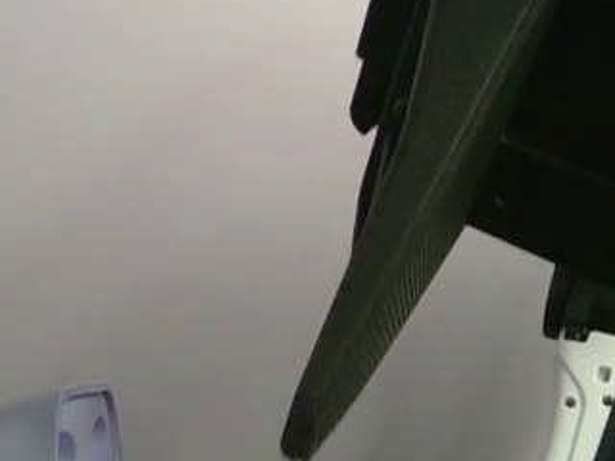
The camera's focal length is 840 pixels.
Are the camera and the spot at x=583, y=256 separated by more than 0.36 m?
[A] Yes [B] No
[B]
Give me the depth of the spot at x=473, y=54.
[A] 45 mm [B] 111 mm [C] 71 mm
[B]
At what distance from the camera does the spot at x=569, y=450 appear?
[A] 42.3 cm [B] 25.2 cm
[A]
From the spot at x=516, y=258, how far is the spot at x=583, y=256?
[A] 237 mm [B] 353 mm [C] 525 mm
[C]
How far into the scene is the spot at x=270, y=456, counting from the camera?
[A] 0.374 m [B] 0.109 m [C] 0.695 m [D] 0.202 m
[C]
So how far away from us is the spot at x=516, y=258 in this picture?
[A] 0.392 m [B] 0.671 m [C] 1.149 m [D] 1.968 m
[B]
